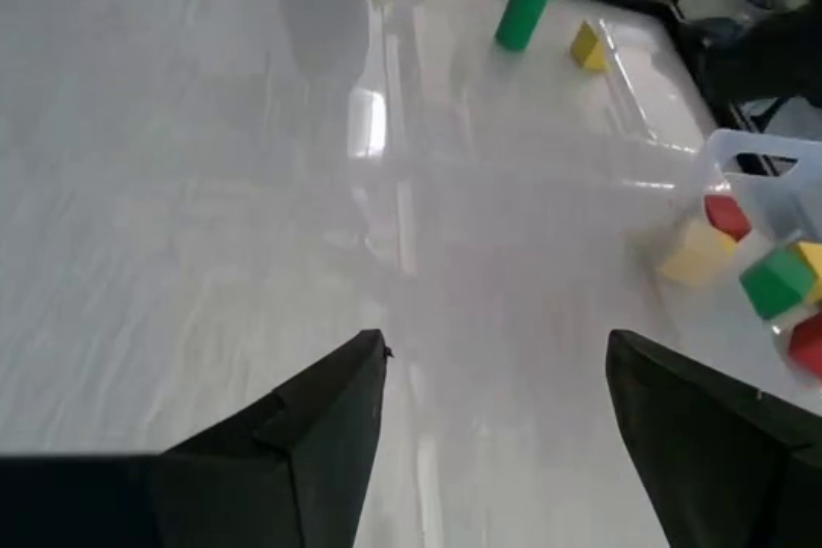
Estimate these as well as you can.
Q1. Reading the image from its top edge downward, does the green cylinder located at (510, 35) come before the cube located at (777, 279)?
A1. yes

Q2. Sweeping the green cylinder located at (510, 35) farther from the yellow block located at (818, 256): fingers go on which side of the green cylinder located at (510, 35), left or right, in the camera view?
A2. right

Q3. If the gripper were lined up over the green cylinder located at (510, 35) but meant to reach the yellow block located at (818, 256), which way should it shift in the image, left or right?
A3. right

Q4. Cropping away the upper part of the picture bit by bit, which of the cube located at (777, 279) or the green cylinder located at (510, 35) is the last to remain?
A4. the cube

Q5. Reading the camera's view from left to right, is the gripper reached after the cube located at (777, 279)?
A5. no

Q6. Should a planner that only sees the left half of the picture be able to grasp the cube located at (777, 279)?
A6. no

